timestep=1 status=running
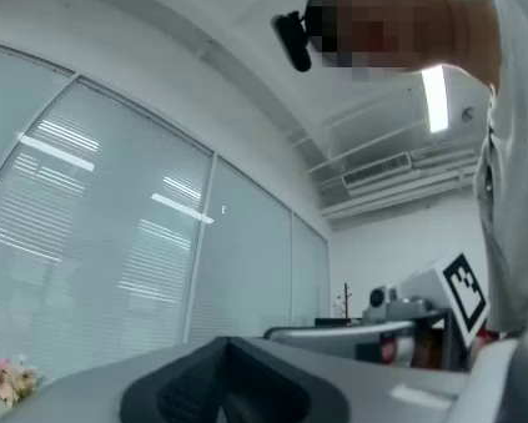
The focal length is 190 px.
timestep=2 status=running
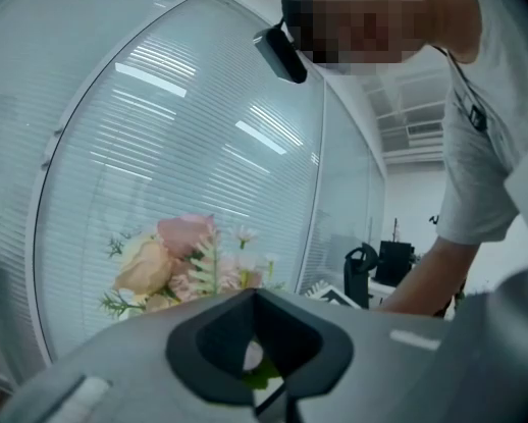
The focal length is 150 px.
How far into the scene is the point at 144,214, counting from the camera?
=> About 0.37 m
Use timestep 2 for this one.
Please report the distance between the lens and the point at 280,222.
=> About 0.73 m
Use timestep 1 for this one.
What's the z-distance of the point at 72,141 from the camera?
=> About 0.63 m
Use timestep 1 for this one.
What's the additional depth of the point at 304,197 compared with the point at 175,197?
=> About 1.40 m
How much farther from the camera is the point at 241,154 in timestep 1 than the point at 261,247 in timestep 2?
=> 1.00 m
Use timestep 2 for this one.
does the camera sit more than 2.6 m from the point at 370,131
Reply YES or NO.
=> NO
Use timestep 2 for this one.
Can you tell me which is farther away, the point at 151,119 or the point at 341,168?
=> The point at 341,168
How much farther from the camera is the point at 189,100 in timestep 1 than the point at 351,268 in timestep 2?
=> 0.66 m
